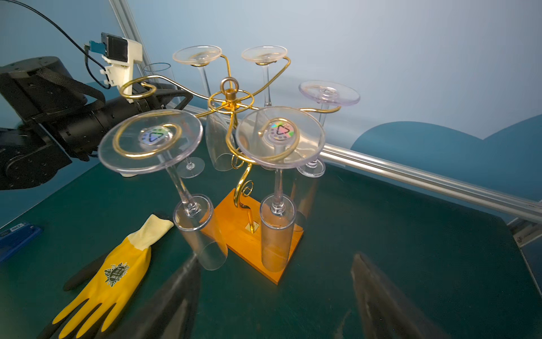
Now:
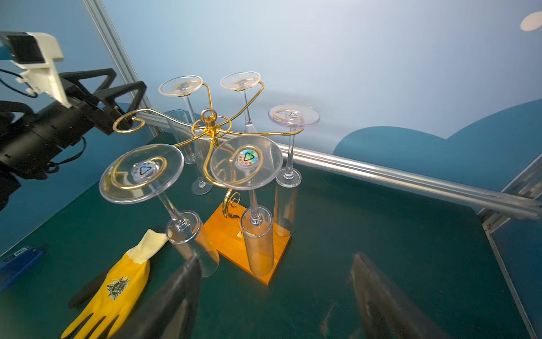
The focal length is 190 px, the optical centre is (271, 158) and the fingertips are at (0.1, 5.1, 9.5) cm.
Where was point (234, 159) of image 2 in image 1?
[263, 132]
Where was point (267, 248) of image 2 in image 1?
[285, 242]
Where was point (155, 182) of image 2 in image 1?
[165, 153]
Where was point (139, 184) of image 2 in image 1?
[147, 152]
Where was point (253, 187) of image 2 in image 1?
[285, 166]
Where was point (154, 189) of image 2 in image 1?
[164, 160]
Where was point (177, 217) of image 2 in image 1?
[188, 200]
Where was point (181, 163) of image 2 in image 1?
[199, 132]
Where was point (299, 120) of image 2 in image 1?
[335, 97]
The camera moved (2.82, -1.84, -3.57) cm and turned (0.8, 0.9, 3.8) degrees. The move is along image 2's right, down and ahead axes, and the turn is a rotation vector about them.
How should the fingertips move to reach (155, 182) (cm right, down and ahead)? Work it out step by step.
Same point in image 1: (165, 153)
Lens distortion: small, but non-square pixels can throw off triangulation
Depth ≈ 17.5 cm
Right of the camera ≈ -10.8 cm
Down from the camera ≈ 2.1 cm
Offset = (right, down, depth) - fingertips = (-10.8, 2.1, 17.5) - (0.1, 5.1, 9.5) = (-10.9, -3.0, 8.0) cm
Between the fingers? no
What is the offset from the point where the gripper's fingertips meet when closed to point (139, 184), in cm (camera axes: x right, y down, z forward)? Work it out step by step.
Same point in image 1: (147, 152)
Lens distortion: small, but non-square pixels can throw off triangulation
Depth ≈ 17.4 cm
Right of the camera ≈ -12.1 cm
Down from the camera ≈ 2.2 cm
Offset = (right, down, depth) - fingertips = (-12.1, 2.2, 17.4) - (0.1, 5.1, 9.5) = (-12.2, -2.9, 7.9) cm
Between the fingers? no
